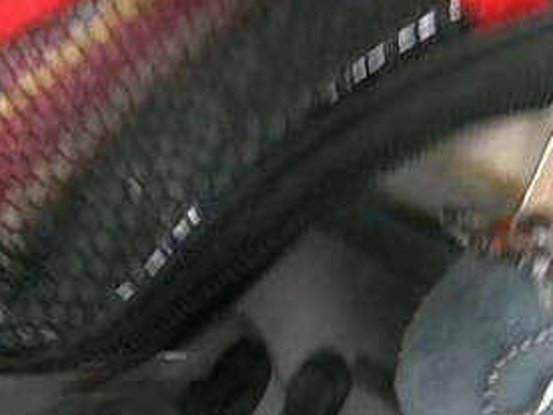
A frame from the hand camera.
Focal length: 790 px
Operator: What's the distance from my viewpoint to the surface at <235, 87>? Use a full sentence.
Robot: The surface at <235, 87> has a depth from the camera of 16.4 cm.
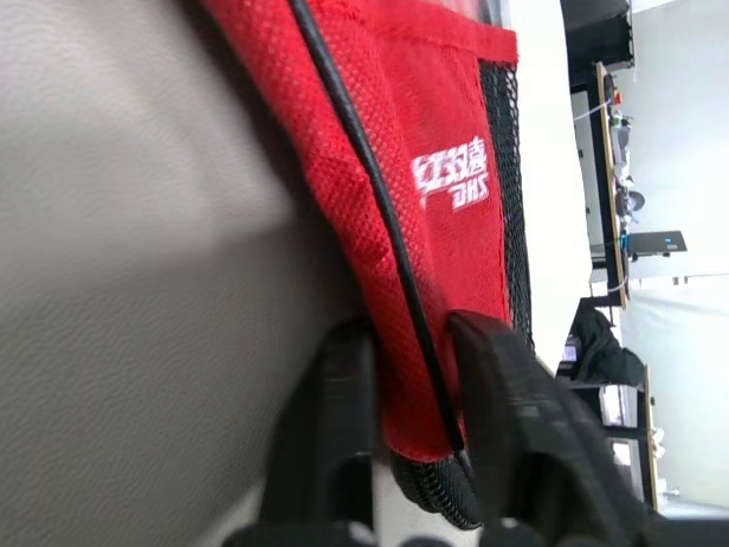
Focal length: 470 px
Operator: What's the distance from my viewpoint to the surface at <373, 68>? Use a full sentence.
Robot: The surface at <373, 68> has a depth from the camera of 8.0 cm.
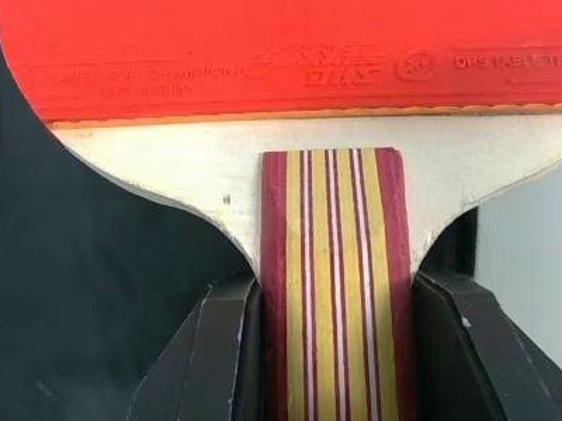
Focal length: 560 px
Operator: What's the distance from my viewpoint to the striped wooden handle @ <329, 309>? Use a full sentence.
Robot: The striped wooden handle @ <329, 309> has a depth from the camera of 8.6 cm.
